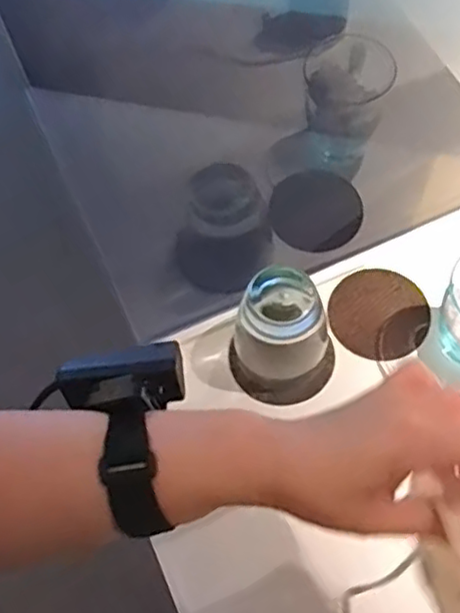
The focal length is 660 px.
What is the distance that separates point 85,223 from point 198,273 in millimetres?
125

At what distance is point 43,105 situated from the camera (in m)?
0.453

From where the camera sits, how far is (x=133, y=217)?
59.3cm

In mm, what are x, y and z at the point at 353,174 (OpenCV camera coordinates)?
(132, -141, 707)

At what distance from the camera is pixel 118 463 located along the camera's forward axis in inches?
13.31

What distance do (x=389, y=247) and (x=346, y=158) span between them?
0.376 feet

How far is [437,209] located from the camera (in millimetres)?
646

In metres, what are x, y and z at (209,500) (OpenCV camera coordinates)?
(-0.011, 0.103, 0.343)

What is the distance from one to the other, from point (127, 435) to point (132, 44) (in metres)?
0.488

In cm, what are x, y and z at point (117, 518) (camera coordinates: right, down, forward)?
(-5.9, 11.2, 34.2)

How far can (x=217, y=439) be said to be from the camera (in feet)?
1.116

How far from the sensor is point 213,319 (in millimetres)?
625

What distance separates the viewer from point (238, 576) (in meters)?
0.531

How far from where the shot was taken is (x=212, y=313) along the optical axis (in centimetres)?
62.7

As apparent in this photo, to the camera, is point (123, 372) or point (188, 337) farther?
point (188, 337)

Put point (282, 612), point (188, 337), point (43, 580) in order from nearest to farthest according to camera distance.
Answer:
1. point (282, 612)
2. point (188, 337)
3. point (43, 580)

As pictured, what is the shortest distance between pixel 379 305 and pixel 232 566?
10.80 inches

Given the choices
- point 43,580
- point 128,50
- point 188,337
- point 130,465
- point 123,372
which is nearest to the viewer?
point 130,465

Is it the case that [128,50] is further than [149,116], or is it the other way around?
[128,50]

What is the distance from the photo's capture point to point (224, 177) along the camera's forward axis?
0.594m

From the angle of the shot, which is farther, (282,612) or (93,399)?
(282,612)

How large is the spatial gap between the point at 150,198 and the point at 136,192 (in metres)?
0.017
